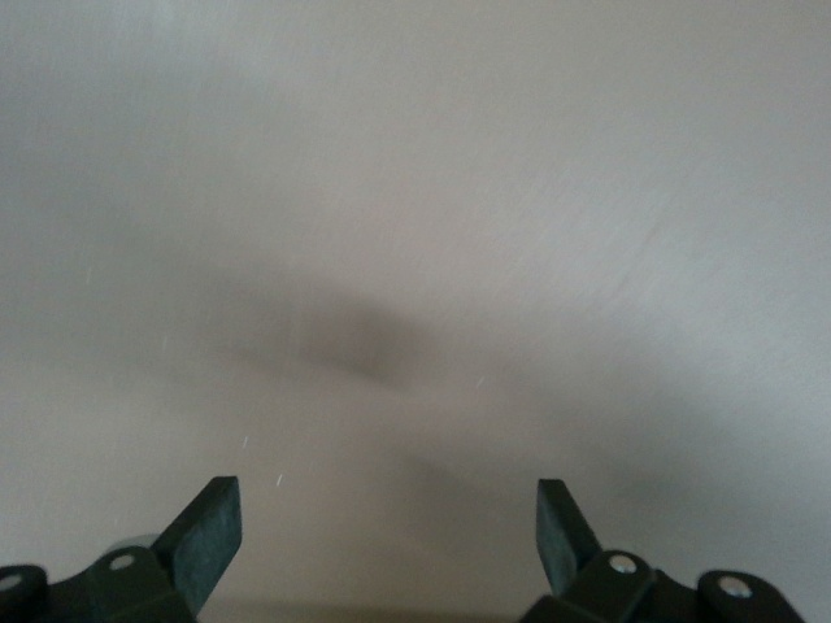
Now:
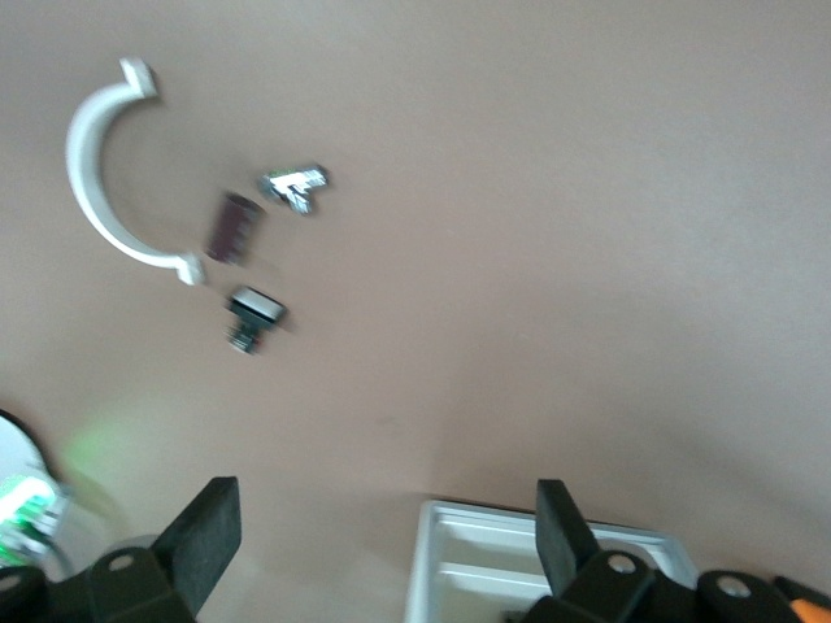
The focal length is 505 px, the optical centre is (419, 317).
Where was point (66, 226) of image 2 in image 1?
out of view
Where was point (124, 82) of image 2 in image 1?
out of view
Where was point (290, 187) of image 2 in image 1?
out of view
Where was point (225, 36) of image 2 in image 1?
out of view
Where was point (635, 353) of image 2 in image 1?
[497, 504]
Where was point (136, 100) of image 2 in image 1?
out of view
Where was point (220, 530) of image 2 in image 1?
on the gripper
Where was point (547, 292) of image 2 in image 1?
[309, 397]
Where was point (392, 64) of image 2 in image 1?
out of view
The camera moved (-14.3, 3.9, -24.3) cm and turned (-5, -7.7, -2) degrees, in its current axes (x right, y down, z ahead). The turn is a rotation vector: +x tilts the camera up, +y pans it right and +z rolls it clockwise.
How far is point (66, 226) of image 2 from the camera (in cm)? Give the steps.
Same point in image 1: out of view, so can't triangulate
Estimated depth ~ 50.3 cm
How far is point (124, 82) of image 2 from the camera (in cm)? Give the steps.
Same point in image 1: out of view, so can't triangulate
Estimated depth ~ 45.2 cm
